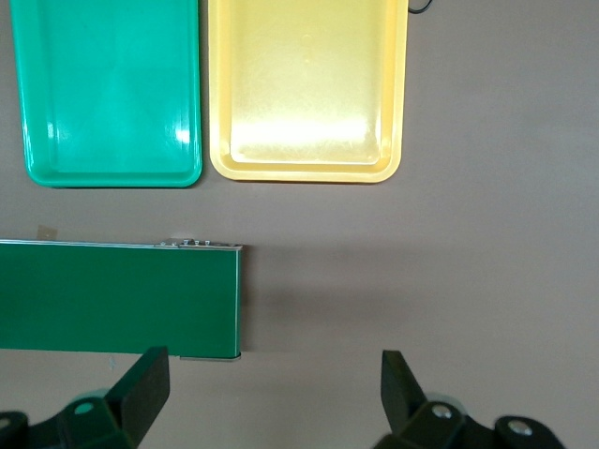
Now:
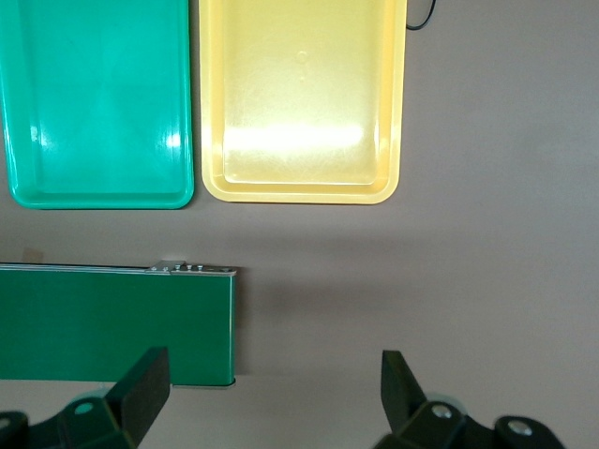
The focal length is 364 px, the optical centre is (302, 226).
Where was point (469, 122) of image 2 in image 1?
[470, 103]
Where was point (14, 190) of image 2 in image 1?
[30, 169]
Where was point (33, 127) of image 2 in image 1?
[48, 108]
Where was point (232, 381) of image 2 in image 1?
[238, 354]
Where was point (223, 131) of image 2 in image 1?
[230, 112]
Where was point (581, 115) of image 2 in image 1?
[581, 97]
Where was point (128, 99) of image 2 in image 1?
[140, 81]
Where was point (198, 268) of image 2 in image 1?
[205, 243]
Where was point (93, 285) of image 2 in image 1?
[104, 258]
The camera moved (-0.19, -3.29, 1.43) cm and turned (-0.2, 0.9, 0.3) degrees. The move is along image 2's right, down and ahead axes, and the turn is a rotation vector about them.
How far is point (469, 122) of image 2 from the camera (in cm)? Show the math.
Match in image 1: (470, 103)
Lens distortion: small
With the camera's turn undone = (470, 103) rotated by (0.2, -0.9, -0.3) degrees = (463, 102)
Shift in y = 102 - 122 = -20 px
Pixels from centre = 102 - 226 = -124 px
Depth = (focal length * move down - pixels from centre * move ahead) / shift = (364 * (-3.29) - (-124) * 1.43) / (-20) = (-1197.56 - (-177.32)) / (-20) = -1020.24 / (-20) = 51.0 cm
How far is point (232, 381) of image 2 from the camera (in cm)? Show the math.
Match in image 1: (238, 354)
Lens distortion: small
With the camera's turn undone = (238, 354) rotated by (0.2, -0.9, -0.3) degrees = (233, 353)
Shift in y = 353 - 381 = -28 px
Pixels from centre = 353 - 226 = 127 px
Depth = (focal length * move down - pixels from centre * move ahead) / shift = (364 * (-3.29) - 127 * 1.43) / (-28) = (-1197.56 - 181.61) / (-28) = -1379.17 / (-28) = 49.3 cm
